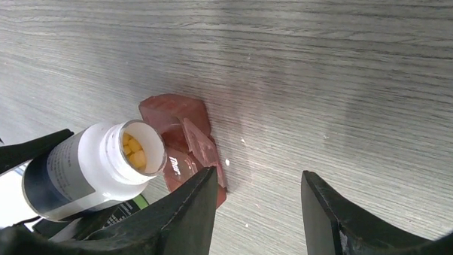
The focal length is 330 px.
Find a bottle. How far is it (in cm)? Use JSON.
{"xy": [98, 168], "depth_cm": 17.5}
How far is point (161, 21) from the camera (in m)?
0.18
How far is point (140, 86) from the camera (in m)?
0.23
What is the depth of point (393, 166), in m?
0.15
